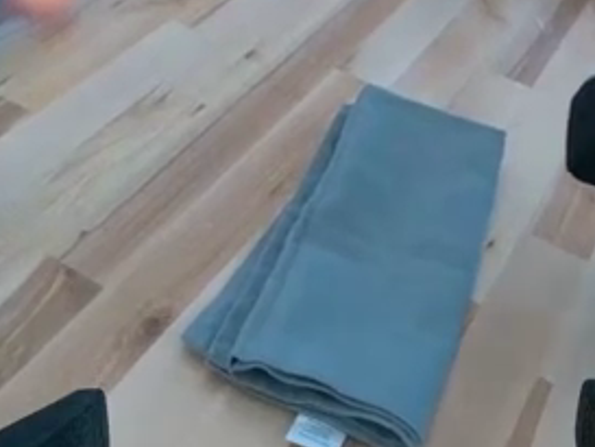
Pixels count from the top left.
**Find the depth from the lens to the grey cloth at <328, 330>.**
Approximately 36 cm.

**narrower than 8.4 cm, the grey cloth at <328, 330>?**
Nope.

